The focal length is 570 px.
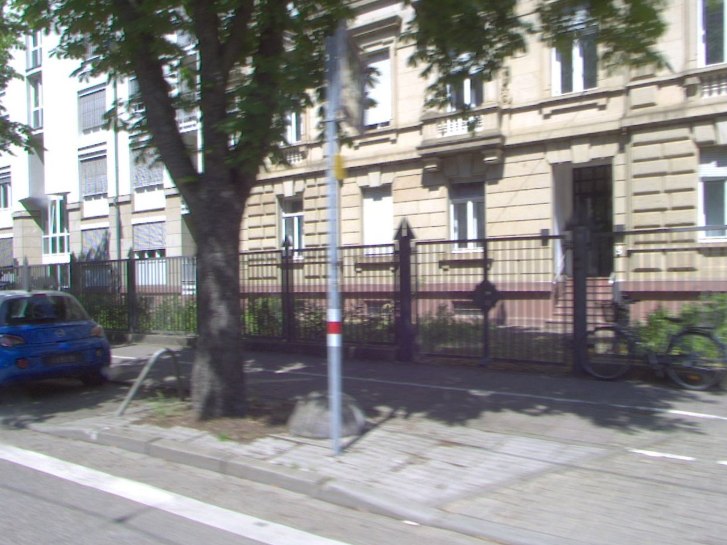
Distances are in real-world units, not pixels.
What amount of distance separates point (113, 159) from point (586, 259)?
22.2m

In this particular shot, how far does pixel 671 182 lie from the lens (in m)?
12.4

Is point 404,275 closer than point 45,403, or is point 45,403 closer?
point 45,403

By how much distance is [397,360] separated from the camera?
31.8 ft

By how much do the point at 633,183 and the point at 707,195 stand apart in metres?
1.66

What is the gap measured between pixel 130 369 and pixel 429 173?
9494 millimetres

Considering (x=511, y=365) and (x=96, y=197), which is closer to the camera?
(x=511, y=365)

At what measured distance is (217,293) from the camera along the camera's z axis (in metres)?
6.10

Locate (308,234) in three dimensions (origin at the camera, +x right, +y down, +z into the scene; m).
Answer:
(-1.72, -1.15, 18.53)

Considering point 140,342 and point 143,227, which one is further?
point 143,227

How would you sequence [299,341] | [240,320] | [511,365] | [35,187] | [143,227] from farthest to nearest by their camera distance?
[35,187]
[143,227]
[299,341]
[511,365]
[240,320]

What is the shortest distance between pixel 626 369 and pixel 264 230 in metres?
14.3

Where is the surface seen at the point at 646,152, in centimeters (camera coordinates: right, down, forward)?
(642, -263, 1270)

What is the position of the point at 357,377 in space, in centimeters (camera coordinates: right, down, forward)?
(-8, 150, 854)

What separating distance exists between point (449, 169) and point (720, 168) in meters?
6.59

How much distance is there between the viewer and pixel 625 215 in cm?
1313

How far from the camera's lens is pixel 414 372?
8.75m

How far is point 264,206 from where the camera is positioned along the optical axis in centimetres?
1961

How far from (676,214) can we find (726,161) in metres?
1.45

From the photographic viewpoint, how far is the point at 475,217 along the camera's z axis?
15901 millimetres

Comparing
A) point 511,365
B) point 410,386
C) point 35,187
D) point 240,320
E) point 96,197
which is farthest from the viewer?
point 35,187

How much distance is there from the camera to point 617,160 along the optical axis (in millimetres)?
13239

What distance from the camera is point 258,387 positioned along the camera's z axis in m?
7.95
